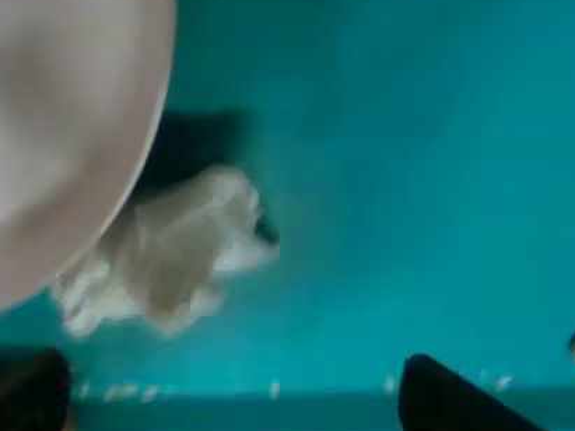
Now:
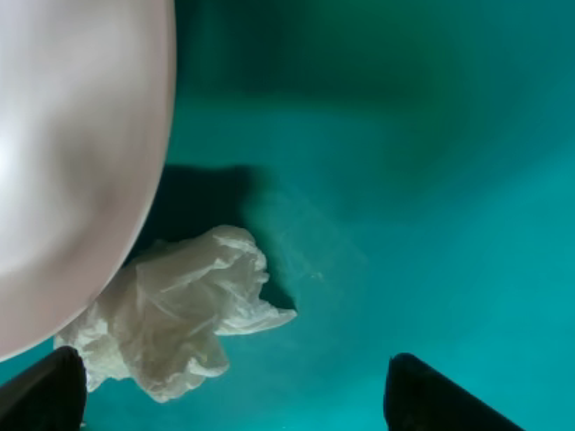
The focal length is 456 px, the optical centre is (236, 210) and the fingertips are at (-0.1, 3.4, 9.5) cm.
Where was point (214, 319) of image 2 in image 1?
[212, 254]
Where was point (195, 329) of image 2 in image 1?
[195, 264]
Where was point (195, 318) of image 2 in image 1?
[195, 253]
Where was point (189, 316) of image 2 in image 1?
[190, 252]
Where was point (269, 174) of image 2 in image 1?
[257, 118]
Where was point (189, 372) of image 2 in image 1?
[193, 303]
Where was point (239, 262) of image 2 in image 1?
[235, 199]
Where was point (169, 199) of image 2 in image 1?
[162, 143]
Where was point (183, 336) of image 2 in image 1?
[185, 270]
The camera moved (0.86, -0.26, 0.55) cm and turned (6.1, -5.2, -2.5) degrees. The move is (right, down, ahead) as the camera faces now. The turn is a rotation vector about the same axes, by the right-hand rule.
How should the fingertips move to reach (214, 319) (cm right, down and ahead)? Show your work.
In image 1: (212, 254)
Lens distortion: small
Corrected for the turn = (212, 254) rotated by (-6.1, 5.2, 2.5) degrees = (250, 303)
Shift in x = 250 − 214 = 36 px
Pixels from centre = 250 − 236 = 14 px
Depth = (focal length × move right − pixels from centre × move ahead) ÷ shift = (456 × 0.86 − 14 × 0.55) ÷ 36 = (392.16 − 7.7) ÷ 36 = 384.46 ÷ 36 = 10.7 cm
Right of the camera = (x − centre x) × depth ÷ focal length = (214 − 236) × 10.7 ÷ 456 = -0.5 cm
Down from the camera = (y − centre y) × depth ÷ focal length = (319 − 210) × 10.7 ÷ 456 = 2.6 cm
Offset = (right, down, depth) − fingertips = (-0.5, 2.6, 10.7) − (-0.1, 3.4, 9.5) = (-0.4, -0.8, 1.2) cm
Is that point where the fingertips would close? maybe
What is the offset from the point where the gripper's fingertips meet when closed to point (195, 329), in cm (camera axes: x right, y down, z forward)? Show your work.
In image 1: (195, 264)
Lens distortion: small
Corrected for the turn = (195, 264) rotated by (-6.1, 5.2, 2.5) degrees = (233, 313)
Shift in x = 233 − 195 = 38 px
Pixels from centre = 233 − 236 = -3 px
Depth = (focal length × move right − pixels from centre × move ahead) ÷ shift = (456 × 0.86 − (-3) × 0.55) ÷ 38 = (392.16 − (-1.65)) ÷ 38 = 393.81 ÷ 38 = 10.4 cm
Right of the camera = (x − centre x) × depth ÷ focal length = (195 − 236) × 10.4 ÷ 456 = -0.9 cm
Down from the camera = (y − centre y) × depth ÷ focal length = (329 − 210) × 10.4 ÷ 456 = 2.7 cm
Offset = (right, down, depth) − fingertips = (-0.9, 2.7, 10.4) − (-0.1, 3.4, 9.5) = (-0.8, -0.7, 0.9) cm
Is that point where the fingertips would close? maybe
